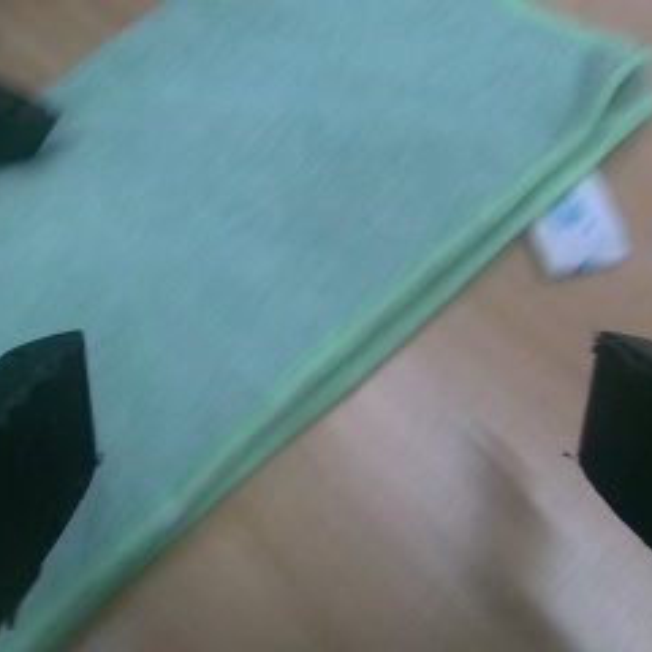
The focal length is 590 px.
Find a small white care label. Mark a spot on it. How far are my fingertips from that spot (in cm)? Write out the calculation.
Where the fingertips would meet: pixel (330, 371), depth ~ 11.2 cm
Small white care label: pixel (582, 229), depth ~ 14.5 cm
Forward = object depth - fingertip depth = 14.5 - 11.2 = 3.3 cm
Right of the fingertips ~ 6.5 cm
Down from the fingertips ~ -3.2 cm
Straight-line distance = sqrt(forward**2 + right**2 + down**2) = sqrt(3.3**2 + 6.5**2 + (-3.2)**2) = 8.0 cm
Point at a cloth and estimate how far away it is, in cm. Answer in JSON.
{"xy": [229, 229], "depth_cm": 14.9}
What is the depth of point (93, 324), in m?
0.141
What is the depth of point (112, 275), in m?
0.146
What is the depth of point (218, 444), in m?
0.128
